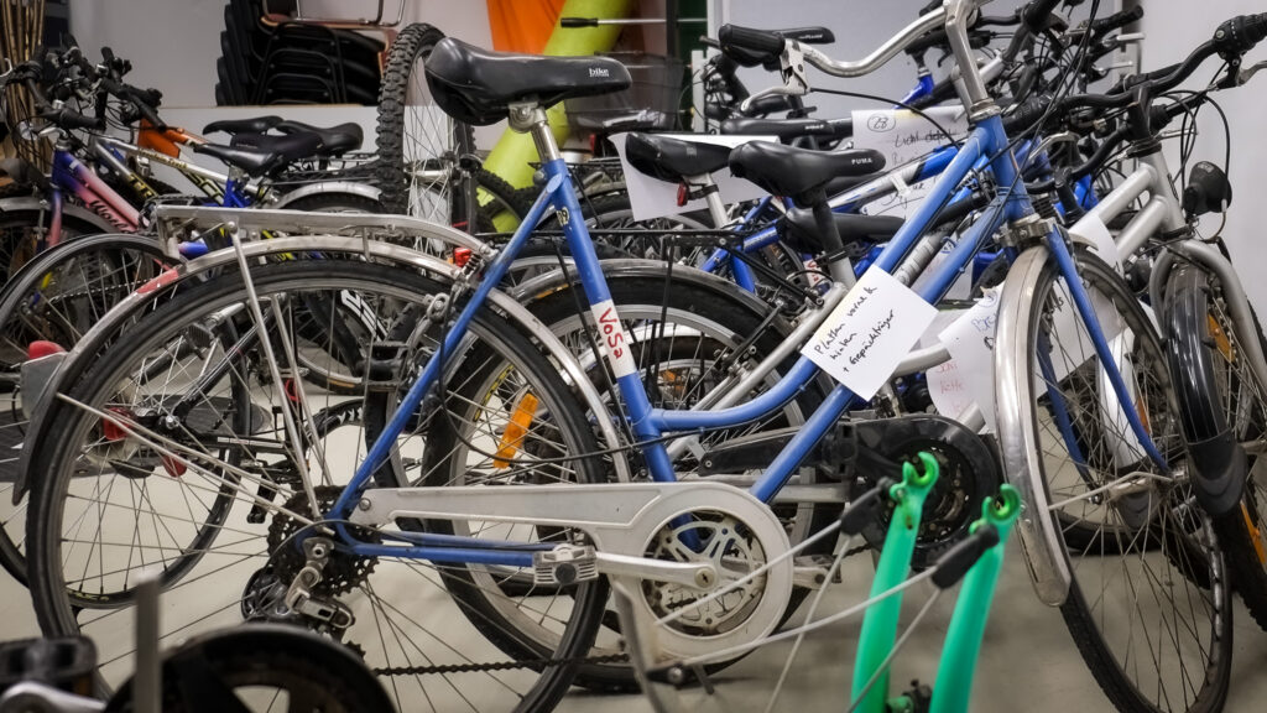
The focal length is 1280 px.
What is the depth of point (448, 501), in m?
1.313
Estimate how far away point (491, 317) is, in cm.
134.3
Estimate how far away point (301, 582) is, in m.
1.304
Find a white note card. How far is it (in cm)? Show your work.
Position in the image: (968, 362)
Edge pixels: (955, 417), (987, 290)
Size in the image = √((987 - 955)² + (417 - 290)²) = 131 px
Physical size ≈ 14.4 cm
Depth = focal length · physical size / size in the image = 1280 · 14.4 / 131 = 140.7 cm
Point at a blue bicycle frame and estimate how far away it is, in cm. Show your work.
Position in the image: (754, 407)
Edge pixels: (335, 503), (1064, 243)
Size in the image = √((1064 - 335)² + (503 - 243)²) = 774 px
Physical size ≈ 83.5 cm
Depth = focal length · physical size / size in the image = 1280 · 83.5 / 774 = 138.1 cm
